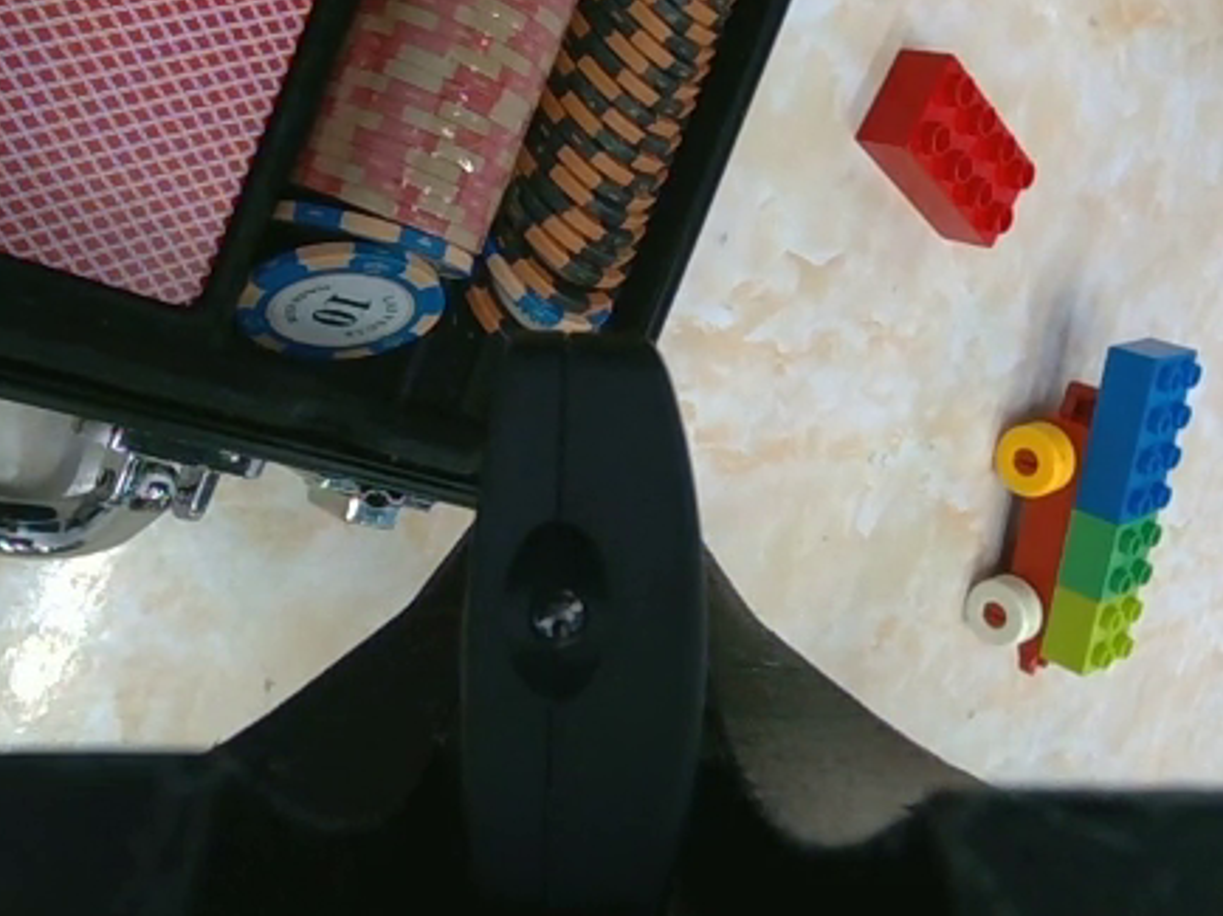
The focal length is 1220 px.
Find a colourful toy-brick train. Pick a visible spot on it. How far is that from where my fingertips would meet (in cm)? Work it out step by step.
Where the fingertips would meet: pixel (583, 548), depth ≈ 14.9 cm
Colourful toy-brick train: pixel (1089, 458), depth ≈ 45.3 cm
Ahead = object depth - fingertip depth = 45.3 - 14.9 = 30.4 cm
Right of the fingertips ≈ 18.9 cm
Down from the fingertips ≈ 0.6 cm
Straight-line distance = sqrt(ahead^2 + right^2 + down^2) = sqrt(30.4^2 + 18.9^2 + 0.6^2) = 35.8 cm
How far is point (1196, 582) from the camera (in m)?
0.65
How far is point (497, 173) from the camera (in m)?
0.23
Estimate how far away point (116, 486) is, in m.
0.21
